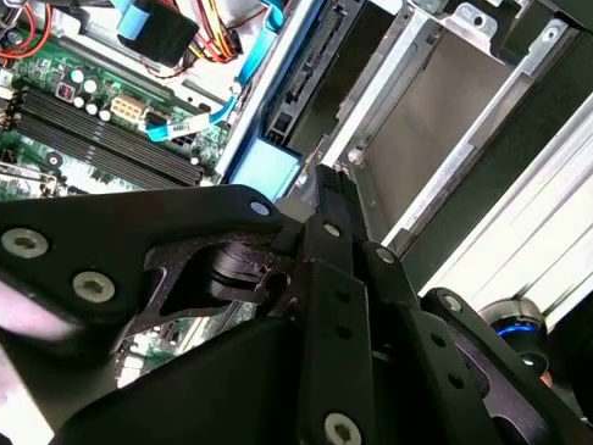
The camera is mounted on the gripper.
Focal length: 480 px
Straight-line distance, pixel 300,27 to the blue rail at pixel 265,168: 57 millimeters.
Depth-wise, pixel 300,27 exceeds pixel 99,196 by 96 millimeters.
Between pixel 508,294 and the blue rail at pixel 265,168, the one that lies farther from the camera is pixel 508,294.
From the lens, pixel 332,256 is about 116 millimeters away.
